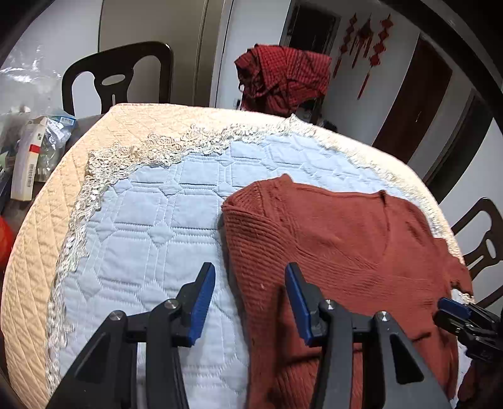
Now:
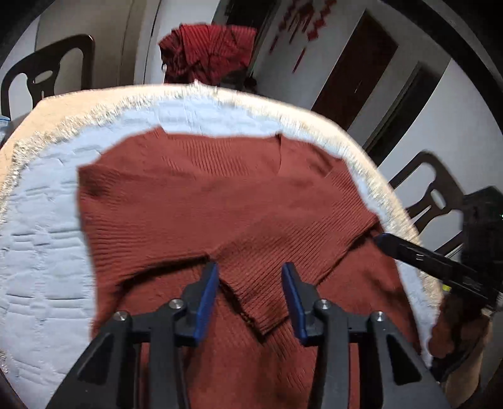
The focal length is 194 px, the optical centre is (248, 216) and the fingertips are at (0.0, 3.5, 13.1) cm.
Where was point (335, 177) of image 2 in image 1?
[434, 246]
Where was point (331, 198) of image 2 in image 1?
[435, 271]
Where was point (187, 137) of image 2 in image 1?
[313, 190]
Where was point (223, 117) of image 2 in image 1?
[332, 165]
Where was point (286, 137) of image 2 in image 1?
[387, 195]
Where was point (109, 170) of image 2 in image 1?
[253, 222]
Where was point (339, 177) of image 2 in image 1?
[436, 246]
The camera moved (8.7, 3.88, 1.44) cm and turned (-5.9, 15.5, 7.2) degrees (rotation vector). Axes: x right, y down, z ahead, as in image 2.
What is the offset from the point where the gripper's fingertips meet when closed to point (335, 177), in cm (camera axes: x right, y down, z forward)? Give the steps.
Match in image 1: (434, 246)
Lens distortion: too large to triangulate
Depth ≈ 26.1 cm
Right of the camera ≈ 12.9 cm
Down from the camera ≈ -5.7 cm
Offset = (right, down, depth) - fingertips = (12.9, -5.7, 26.1) - (0.0, 3.5, 13.1) = (12.9, -9.2, 13.0) cm
Is that point where the fingertips would close? no
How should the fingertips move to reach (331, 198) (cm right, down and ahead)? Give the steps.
Match in image 1: (435, 271)
Lens distortion: too large to triangulate
Depth ≈ 22.5 cm
Right of the camera ≈ 10.3 cm
Down from the camera ≈ -2.3 cm
Offset = (right, down, depth) - fingertips = (10.3, -2.3, 22.5) - (0.0, 3.5, 13.1) = (10.3, -5.8, 9.4) cm
Is that point where the fingertips would close? no
